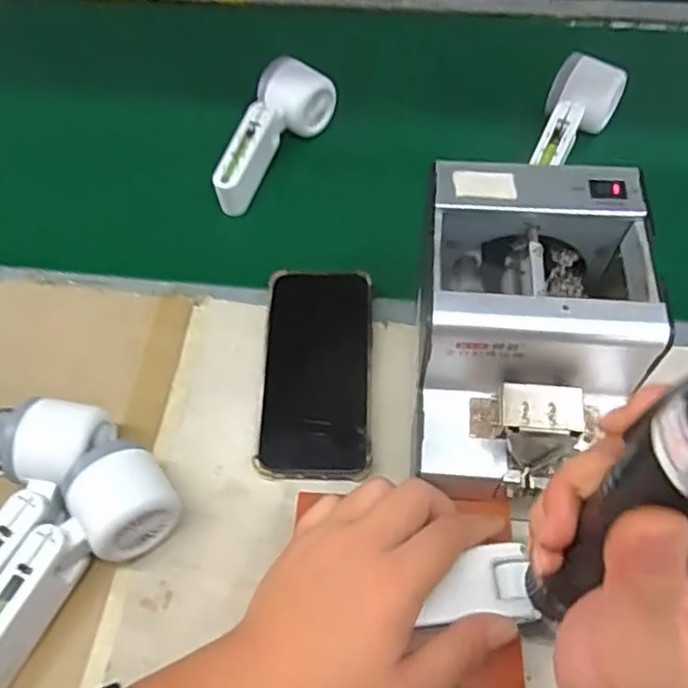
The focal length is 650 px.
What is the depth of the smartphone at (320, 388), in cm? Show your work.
Edges: (315, 273), (312, 479)
Real span parallel to the image plane ≈ 14.9 cm
Apparent span = sqrt((315 - 312)^2 + (479 - 273)^2) = 206 px
Depth = focal length * real span / apparent span = 650 * 14.9 / 206 = 47.0 cm
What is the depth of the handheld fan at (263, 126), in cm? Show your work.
Edges: (308, 65), (232, 217)
Real span parallel to the image plane ≈ 15.4 cm
Apparent span = sqrt((308 - 232)^2 + (217 - 65)^2) = 170 px
Depth = focal length * real span / apparent span = 650 * 15.4 / 170 = 58.9 cm
